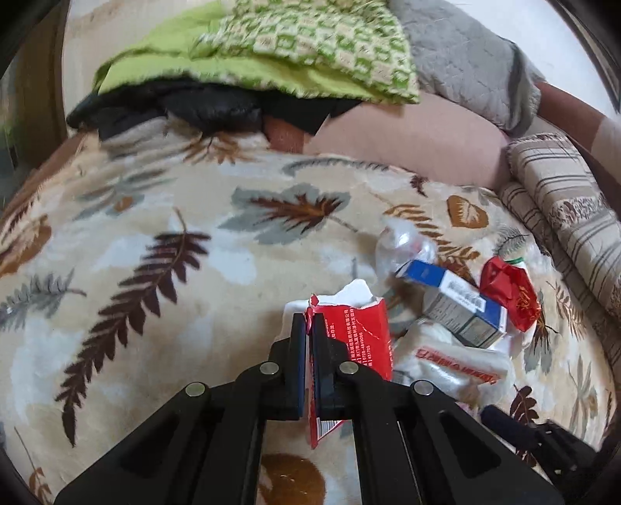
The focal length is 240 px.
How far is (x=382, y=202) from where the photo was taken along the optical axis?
13.12 inches

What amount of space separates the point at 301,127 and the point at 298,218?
10.82 inches

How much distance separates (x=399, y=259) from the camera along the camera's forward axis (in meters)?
0.204

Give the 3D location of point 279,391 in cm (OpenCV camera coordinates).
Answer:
(-1.0, 4.3, 6.9)

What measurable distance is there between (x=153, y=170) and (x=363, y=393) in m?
0.391

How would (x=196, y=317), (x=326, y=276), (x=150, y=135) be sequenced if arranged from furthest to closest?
1. (x=150, y=135)
2. (x=326, y=276)
3. (x=196, y=317)

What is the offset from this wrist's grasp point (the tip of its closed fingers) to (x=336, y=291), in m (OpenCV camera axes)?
(0.024, -0.006, 0.073)

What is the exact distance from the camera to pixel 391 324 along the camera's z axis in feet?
0.626

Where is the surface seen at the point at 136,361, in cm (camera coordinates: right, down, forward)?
(-12.2, 7.3, 12.5)

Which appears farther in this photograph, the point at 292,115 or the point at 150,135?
the point at 292,115

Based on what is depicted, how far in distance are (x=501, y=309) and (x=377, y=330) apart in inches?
5.46

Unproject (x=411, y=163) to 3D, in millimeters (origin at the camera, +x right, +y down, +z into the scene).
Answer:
(236, -217, 480)

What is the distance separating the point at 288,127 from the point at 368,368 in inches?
18.93

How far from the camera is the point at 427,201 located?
37.4 centimetres

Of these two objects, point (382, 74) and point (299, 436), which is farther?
point (382, 74)

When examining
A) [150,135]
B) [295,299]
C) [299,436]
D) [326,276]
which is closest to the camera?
[299,436]

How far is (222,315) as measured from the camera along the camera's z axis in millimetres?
170

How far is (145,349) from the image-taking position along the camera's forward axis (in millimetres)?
134

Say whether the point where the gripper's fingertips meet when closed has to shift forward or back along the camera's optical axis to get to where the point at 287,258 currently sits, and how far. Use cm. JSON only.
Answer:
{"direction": "forward", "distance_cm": 9.2}

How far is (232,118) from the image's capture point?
0.341 meters

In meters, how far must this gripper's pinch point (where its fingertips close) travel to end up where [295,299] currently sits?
0.063

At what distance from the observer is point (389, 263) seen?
0.209 meters

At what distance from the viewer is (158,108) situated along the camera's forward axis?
1.014ft

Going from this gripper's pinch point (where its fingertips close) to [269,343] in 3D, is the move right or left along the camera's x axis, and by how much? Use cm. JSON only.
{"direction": "left", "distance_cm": 2.8}

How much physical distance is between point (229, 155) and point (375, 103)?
1.036 ft

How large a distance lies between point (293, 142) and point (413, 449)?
50.9 centimetres

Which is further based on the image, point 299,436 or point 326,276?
point 326,276
